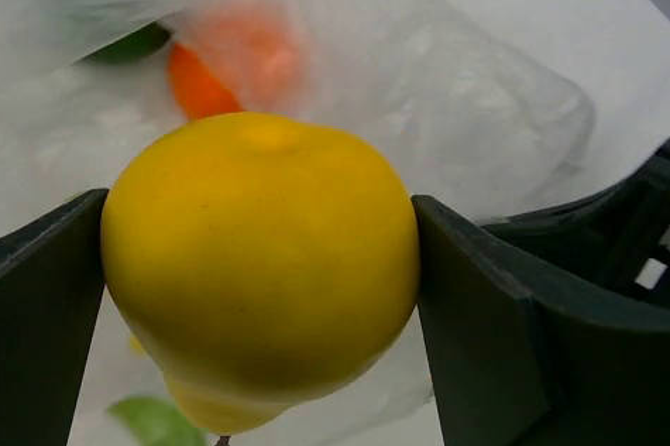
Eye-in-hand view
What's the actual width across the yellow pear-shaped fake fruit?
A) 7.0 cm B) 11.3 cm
A) 7.0 cm
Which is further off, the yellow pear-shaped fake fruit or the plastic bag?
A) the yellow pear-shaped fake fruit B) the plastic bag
B) the plastic bag
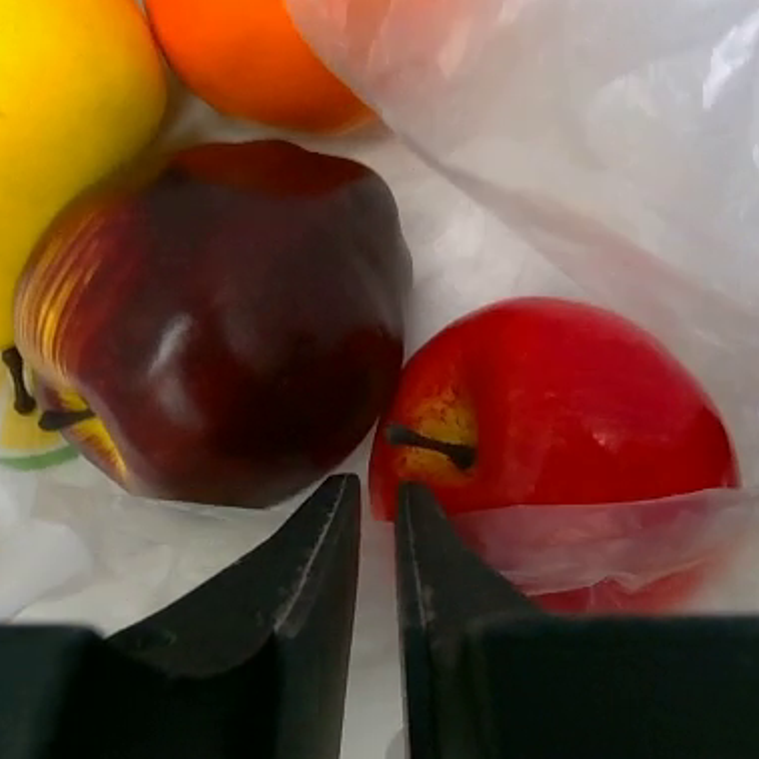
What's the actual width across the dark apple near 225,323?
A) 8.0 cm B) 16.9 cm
A) 8.0 cm
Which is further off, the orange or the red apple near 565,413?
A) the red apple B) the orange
B) the orange
